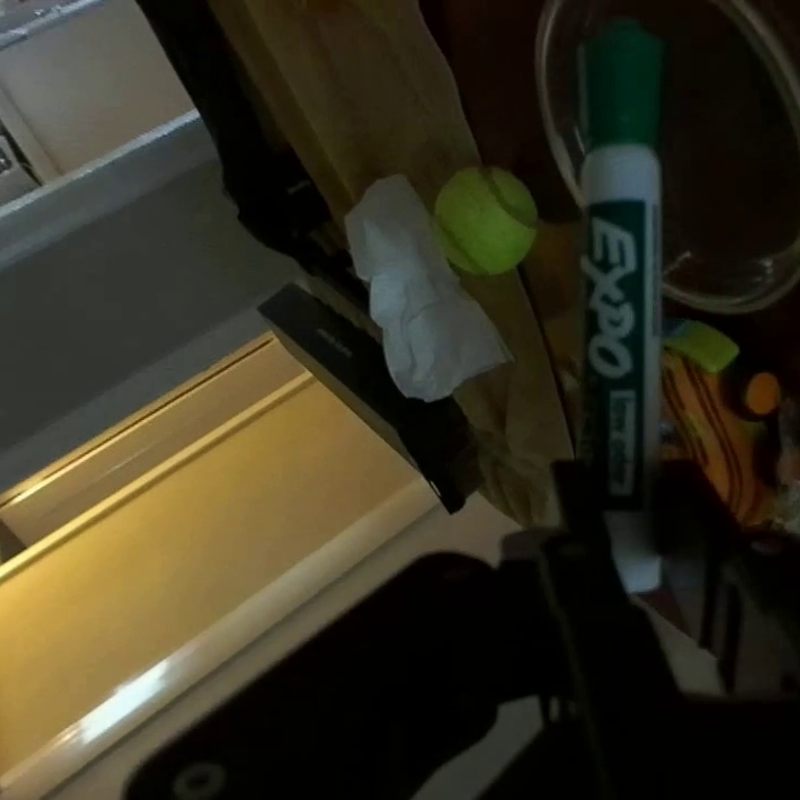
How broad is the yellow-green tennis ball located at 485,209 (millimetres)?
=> 60 millimetres
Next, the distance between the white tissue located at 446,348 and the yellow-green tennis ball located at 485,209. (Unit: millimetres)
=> 192 millimetres
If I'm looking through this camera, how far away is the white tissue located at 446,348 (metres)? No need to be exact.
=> 0.64 metres
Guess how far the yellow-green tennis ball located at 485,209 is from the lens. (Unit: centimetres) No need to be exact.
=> 47 centimetres
